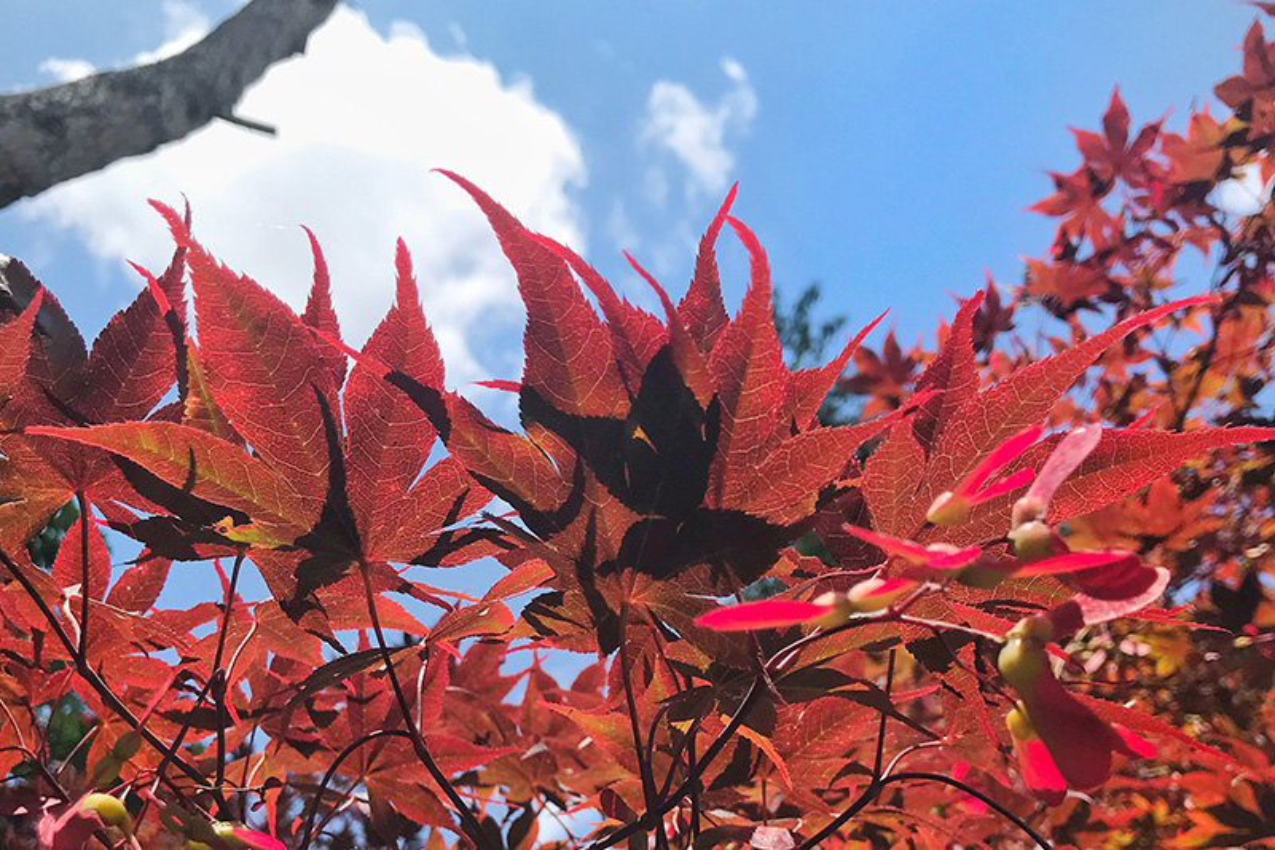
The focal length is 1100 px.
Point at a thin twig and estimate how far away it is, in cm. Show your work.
Location: (222, 672)
Opposite edges: (219, 787), (241, 547)
Apparent size = sqrt((241 - 219)**2 + (787 - 547)**2) = 241 px
Real size ~ 4.4 cm
Depth = focal length * real size / apparent size = 1100 * 4.4 / 241 = 20.1 cm
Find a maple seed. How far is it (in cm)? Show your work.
Location: (979, 479)
Opposite edges: (934, 523), (1041, 429)
Apparent size = sqrt((1041 - 934)**2 + (523 - 429)**2) = 142 px
Real size ~ 1.5 cm
Depth = focal length * real size / apparent size = 1100 * 1.5 / 142 = 11.6 cm
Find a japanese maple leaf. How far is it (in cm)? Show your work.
Location: (652, 429)
Opposite edges: (451, 177), (802, 528)
Apparent size = sqrt((802 - 451)**2 + (528 - 177)**2) = 496 px
Real size ~ 6.9 cm
Depth = focal length * real size / apparent size = 1100 * 6.9 / 496 = 15.3 cm
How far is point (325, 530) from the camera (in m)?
0.172
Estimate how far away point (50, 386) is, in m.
0.192
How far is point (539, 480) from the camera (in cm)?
15.7
